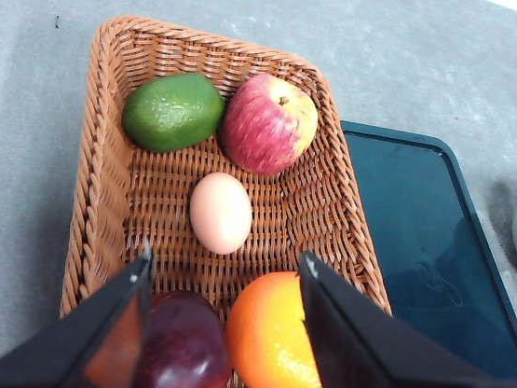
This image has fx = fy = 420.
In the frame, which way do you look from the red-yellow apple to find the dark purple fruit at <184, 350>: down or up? Down.
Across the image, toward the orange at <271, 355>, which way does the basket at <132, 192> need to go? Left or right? Right.
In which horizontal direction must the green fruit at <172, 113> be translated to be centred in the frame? Right.
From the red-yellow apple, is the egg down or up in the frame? Down.
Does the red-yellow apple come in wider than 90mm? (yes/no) No.
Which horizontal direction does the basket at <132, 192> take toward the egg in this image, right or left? Right.
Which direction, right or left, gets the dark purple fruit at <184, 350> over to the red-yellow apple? Right.
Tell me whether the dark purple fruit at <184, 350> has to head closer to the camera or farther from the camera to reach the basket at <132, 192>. Farther.
